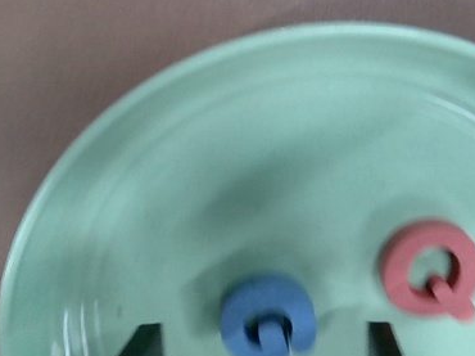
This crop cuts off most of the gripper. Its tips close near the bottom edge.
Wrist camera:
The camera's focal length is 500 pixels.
1. How far are the tips of the gripper jaws from the blue letter @ (x=267, y=320)?
I'd put it at 0.9 cm.
2. how much left or right till im lined up with the pale green plate @ (x=140, y=172)
From here, 3.6 cm left.
3. Is the red letter @ (x=431, y=270) left or right of the gripper, and by how much?
Should be 5.6 cm right.
4. up or down in the cam view to aim at the pale green plate @ (x=140, y=172)
I'd say up.
